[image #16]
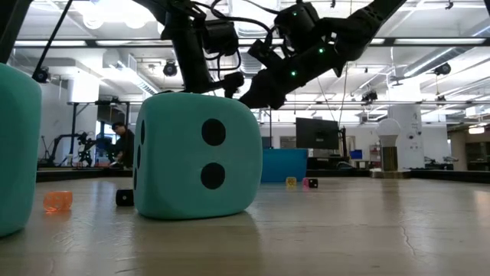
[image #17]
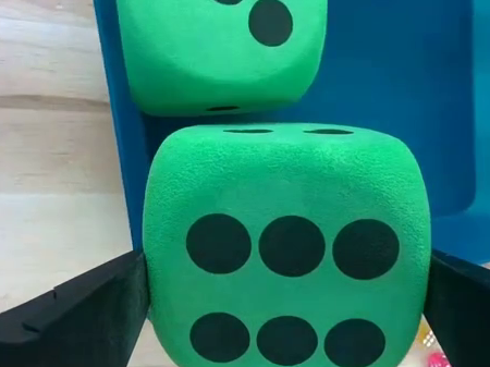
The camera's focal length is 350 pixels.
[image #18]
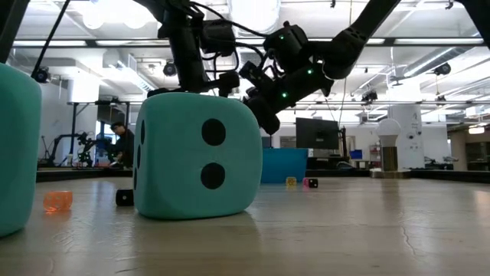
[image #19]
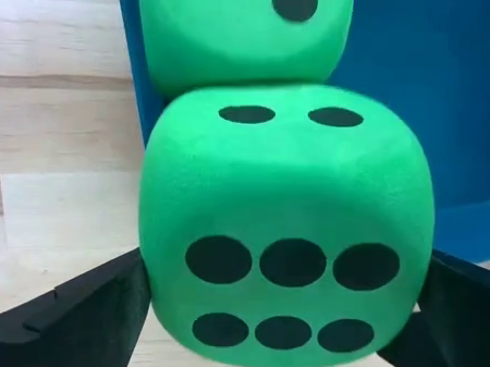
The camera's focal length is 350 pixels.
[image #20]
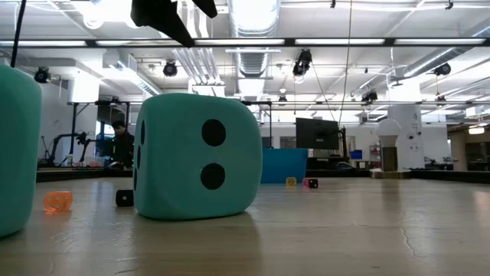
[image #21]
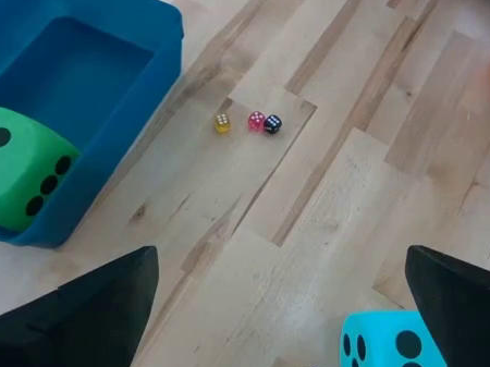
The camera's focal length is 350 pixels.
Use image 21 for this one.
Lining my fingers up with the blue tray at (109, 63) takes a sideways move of 16.9cm left.
